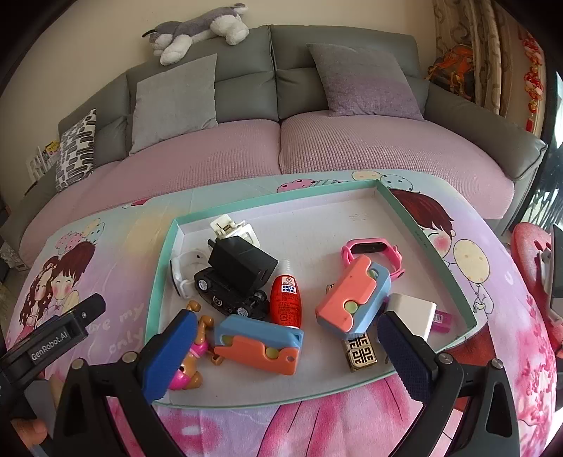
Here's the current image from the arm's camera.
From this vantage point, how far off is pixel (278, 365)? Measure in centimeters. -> Roughly 14.5 centimeters.
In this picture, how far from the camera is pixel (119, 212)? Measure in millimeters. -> Roughly 368 millimeters.
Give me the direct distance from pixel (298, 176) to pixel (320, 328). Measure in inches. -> Roughly 10.4 inches.
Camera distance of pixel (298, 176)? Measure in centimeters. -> Roughly 36.0 centimeters.
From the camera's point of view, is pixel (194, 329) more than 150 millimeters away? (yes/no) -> No.
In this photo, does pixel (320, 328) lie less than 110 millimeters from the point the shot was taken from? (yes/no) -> No.
